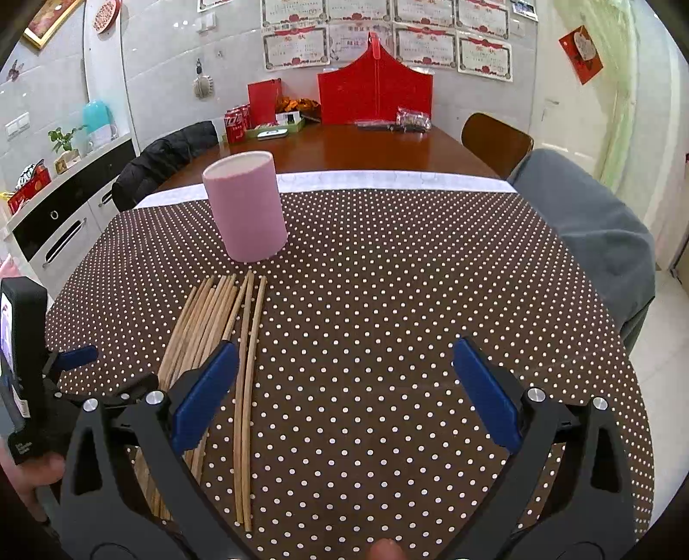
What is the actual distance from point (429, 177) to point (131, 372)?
20.23 inches

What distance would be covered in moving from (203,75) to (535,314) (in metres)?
1.389

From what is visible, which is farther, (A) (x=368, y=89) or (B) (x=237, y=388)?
(A) (x=368, y=89)

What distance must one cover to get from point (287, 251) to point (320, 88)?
78.1 cm

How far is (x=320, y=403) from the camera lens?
0.565ft

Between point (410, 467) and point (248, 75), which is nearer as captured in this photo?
point (410, 467)

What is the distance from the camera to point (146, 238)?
1.151ft

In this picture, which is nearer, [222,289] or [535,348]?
[535,348]

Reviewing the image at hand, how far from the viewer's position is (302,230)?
0.333 metres

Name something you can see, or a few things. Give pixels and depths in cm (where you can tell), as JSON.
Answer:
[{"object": "chopsticks", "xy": [215, 327], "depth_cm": 22.1}, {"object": "grey-covered chair", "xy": [594, 241]}, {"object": "cup", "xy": [245, 206], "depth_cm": 25.4}]

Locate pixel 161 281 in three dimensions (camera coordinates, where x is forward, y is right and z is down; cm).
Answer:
(27.2, -22.8, 1.5)

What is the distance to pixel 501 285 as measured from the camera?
0.248m

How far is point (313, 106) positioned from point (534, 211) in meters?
0.864

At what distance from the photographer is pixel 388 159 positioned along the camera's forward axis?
54.0cm

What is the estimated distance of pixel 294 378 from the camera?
0.188 m

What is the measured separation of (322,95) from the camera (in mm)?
805

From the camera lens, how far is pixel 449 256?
0.940 feet

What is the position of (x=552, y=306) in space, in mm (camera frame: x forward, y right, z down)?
(220, 219, 40)
